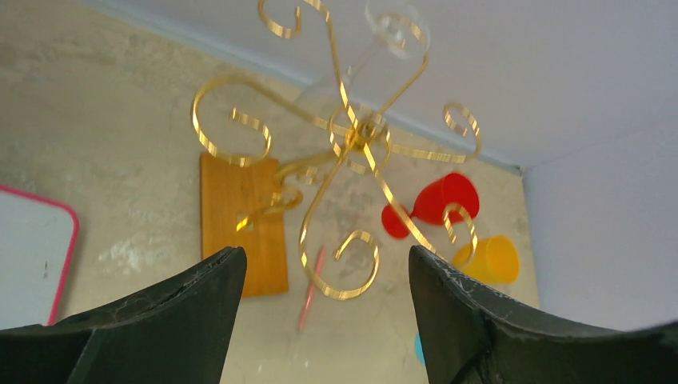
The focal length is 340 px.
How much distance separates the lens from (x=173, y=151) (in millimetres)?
500

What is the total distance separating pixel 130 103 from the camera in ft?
1.603

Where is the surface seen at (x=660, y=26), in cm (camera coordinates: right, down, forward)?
(47.7, -25.4, 51.5)

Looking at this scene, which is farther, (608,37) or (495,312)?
(608,37)

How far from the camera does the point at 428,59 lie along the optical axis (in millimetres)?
601

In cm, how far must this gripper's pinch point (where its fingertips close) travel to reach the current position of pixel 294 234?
42.2

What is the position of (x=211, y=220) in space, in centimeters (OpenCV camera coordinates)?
(-18.5, 3.5, 47.9)

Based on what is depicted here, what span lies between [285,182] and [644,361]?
55.8 centimetres

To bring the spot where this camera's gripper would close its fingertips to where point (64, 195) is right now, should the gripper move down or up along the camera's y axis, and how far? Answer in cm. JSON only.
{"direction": "up", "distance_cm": 2.5}

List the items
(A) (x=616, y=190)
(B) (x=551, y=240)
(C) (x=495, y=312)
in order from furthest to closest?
(B) (x=551, y=240) → (A) (x=616, y=190) → (C) (x=495, y=312)

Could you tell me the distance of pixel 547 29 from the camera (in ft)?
1.725

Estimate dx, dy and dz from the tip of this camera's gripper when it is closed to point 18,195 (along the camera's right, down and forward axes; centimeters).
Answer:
(-31.1, -2.5, 18.4)

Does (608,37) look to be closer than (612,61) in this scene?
Yes

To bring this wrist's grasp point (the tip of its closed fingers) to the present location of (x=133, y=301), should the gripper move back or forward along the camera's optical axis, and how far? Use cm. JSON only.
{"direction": "back", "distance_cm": 6.4}

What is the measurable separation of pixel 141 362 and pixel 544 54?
2.253ft

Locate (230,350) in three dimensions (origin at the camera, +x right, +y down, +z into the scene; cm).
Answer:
(-15.4, 21.1, 46.4)

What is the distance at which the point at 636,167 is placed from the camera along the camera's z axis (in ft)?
2.526

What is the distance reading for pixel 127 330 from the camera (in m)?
0.067

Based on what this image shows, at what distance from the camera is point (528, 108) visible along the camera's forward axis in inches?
28.40

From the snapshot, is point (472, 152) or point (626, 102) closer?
point (626, 102)

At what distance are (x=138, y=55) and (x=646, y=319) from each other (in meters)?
1.057

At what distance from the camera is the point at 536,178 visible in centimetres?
97.4

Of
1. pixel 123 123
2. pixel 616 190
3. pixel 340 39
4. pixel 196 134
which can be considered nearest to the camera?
pixel 123 123

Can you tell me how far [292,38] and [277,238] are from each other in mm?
331

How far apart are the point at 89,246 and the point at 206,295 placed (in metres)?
0.414

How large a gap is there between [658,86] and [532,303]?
1.723 ft

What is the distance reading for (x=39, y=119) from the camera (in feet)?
1.402
